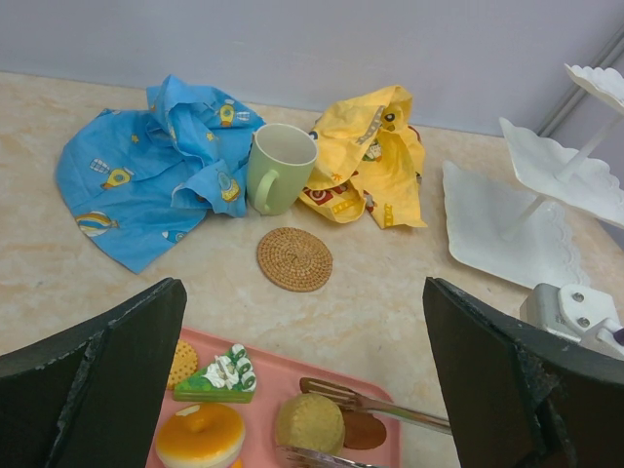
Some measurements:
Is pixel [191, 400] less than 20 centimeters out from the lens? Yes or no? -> no
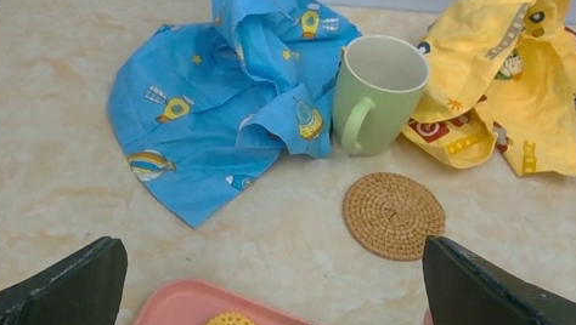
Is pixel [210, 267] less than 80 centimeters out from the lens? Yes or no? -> yes
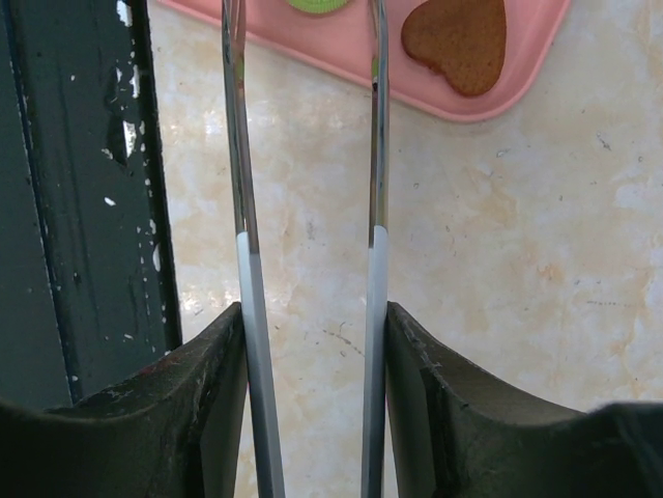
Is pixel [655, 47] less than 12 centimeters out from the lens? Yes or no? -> no
